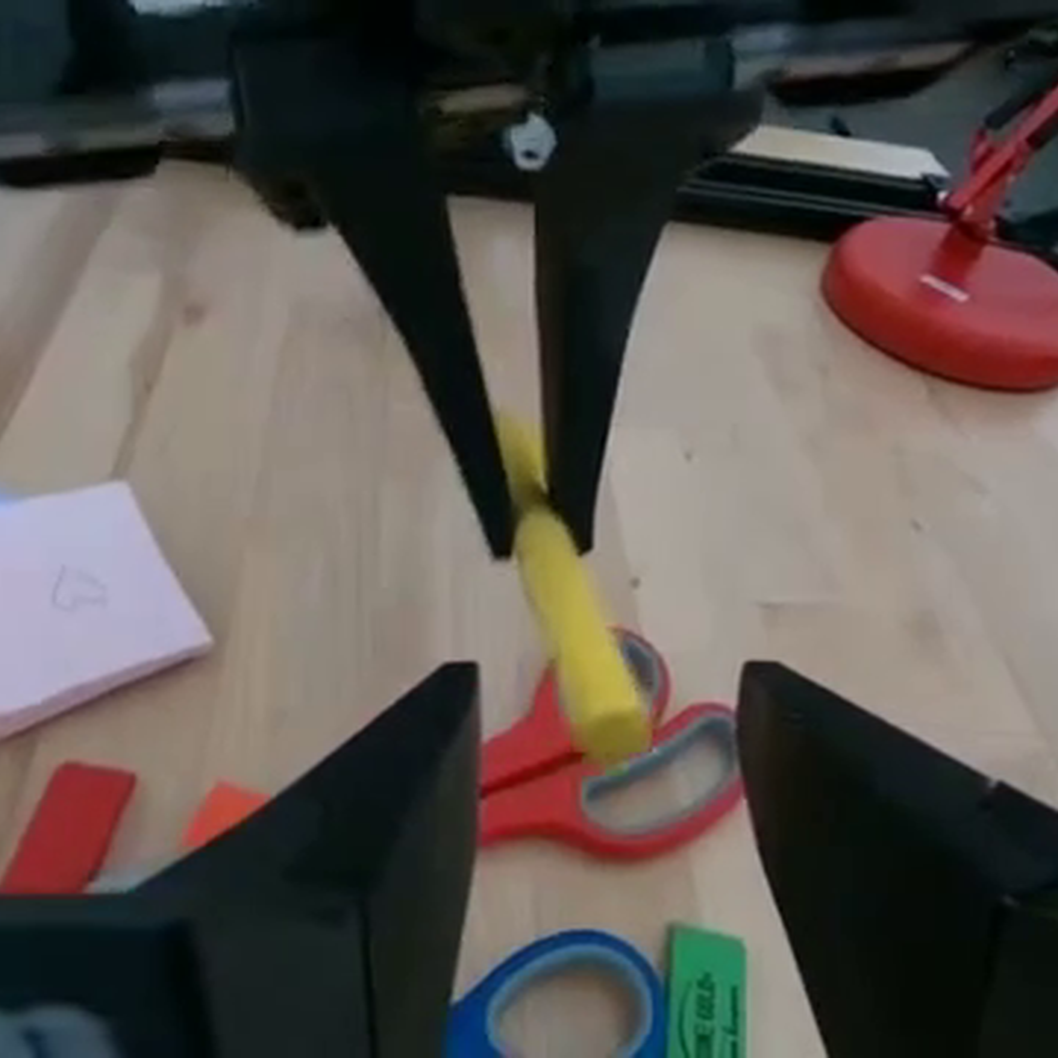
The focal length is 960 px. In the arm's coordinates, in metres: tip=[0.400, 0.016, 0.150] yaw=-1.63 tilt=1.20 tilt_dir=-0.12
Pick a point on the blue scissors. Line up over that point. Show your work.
Blue scissors: pixel (601, 950)
Where the gripper would land: (604, 708)
Offset right in the picture ~ 0.033 m
Offset up in the picture ~ 0.039 m, ignoring height (the point only appears below the landing spot because of the viewpoint)
Picture right, in the arm's axes = (cos(yaw), sin(yaw)) = (cos(-1.63), sin(-1.63)) = (-0.059, -0.998)
Picture up, in the arm's axes = (-sin(yaw), cos(yaw)) = (0.998, -0.059)
Move = offset right * picture right + offset up * picture up = 0.033 * (-0.059, -0.998) + 0.039 * (0.998, -0.059) = (0.037, -0.035) m
Target = tip + move = (0.400, 0.016) + (0.037, -0.035) = (0.437, -0.019) m
Length of the move = sqrt(0.037**2 + (-0.035)**2) = 0.051 m
Already lined up (within 0.02 m)? 0.051 >= 0.02, so no
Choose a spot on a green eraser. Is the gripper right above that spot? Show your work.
Green eraser: pixel (703, 953)
Where the gripper would land: (604, 708)
Offset right in the picture ~ 0.062 m
Offset up in the picture ~ 0.042 m, ignoring height (the point only appears below the landing spot because of the viewpoint)
Picture right, in the arm's axes = (cos(yaw), sin(yaw)) = (cos(-1.63), sin(-1.63)) = (-0.059, -0.998)
Picture up, in the arm's axes = (-sin(yaw), cos(yaw)) = (0.998, -0.059)
Move = offset right * picture right + offset up * picture up = 0.062 * (-0.059, -0.998) + 0.042 * (0.998, -0.059) = (0.038, -0.064) m
Target = tip + move = (0.400, 0.016) + (0.038, -0.064) = (0.438, -0.048) m
Length of the move = sqrt(0.038**2 + (-0.064)**2) = 0.074 m
Lined up (within 0.02 m)? 0.074 >= 0.02, so no
